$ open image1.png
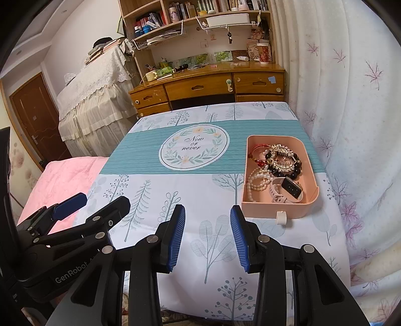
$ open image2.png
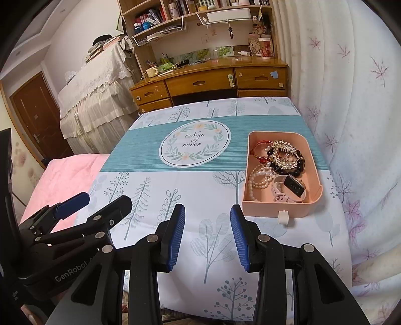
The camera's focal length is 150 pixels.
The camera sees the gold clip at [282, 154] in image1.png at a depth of 31 cm.
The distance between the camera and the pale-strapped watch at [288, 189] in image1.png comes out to 26 cm.
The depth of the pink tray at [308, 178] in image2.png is 26 cm.
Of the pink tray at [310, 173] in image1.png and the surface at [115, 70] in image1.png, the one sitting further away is the surface at [115, 70] in image1.png.
